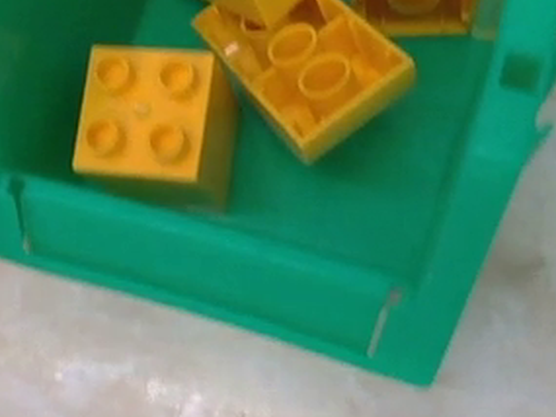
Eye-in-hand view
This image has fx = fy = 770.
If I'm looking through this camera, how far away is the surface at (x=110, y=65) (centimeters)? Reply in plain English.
19.2 centimeters, roughly.
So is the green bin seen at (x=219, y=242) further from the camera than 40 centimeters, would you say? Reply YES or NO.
NO
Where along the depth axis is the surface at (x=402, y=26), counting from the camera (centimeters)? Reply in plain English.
The depth is 21.7 centimeters.
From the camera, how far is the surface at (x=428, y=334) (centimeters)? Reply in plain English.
The depth is 16.5 centimeters.
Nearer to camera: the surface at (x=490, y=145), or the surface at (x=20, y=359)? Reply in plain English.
The surface at (x=490, y=145), by the look of it.
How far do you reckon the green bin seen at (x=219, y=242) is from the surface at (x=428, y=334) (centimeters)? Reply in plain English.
Straight line: 5.0 centimeters.
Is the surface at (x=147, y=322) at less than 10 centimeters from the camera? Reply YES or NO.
NO
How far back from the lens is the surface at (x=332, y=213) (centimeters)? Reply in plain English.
The camera is 21.5 centimeters from the surface at (x=332, y=213).
